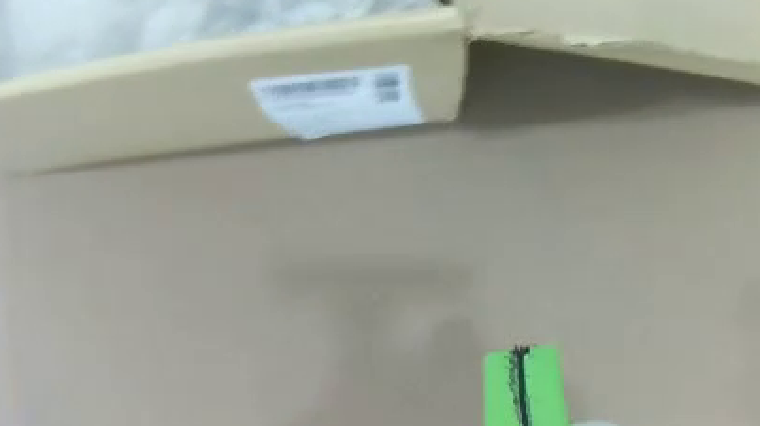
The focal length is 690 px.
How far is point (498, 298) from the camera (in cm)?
29.4
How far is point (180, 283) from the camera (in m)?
0.286
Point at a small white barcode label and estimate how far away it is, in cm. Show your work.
Pixel: (332, 102)
Endpoints: (263, 111), (413, 96)
Apparent span = √((413 - 263)² + (111 - 96)²) = 151 px
Real span ≈ 5.2 cm
Depth = focal length · real span / apparent span = 690 · 5.2 / 151 = 23.8 cm
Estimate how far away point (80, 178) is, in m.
0.289
